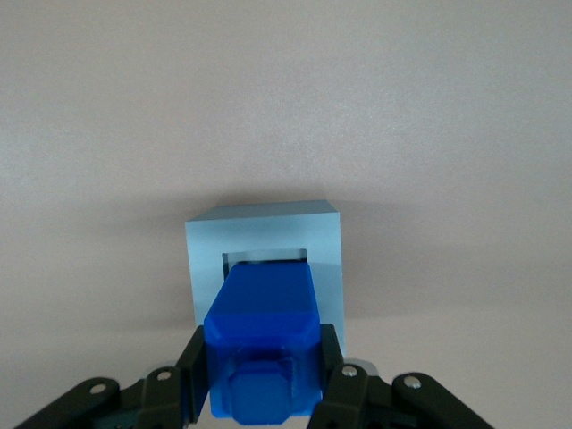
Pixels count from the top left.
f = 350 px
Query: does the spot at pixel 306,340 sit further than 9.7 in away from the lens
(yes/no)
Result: no
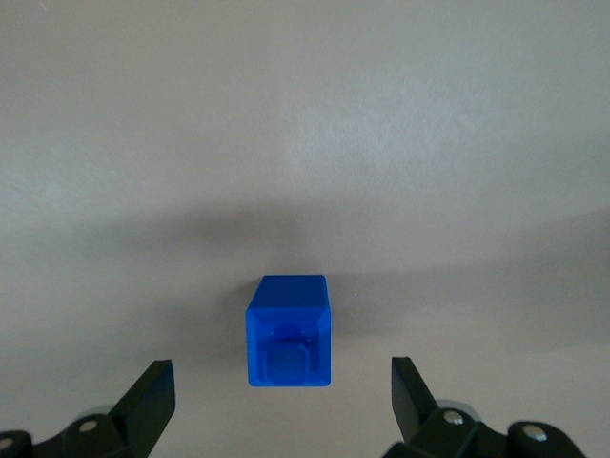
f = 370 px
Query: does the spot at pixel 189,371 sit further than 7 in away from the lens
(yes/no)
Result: yes
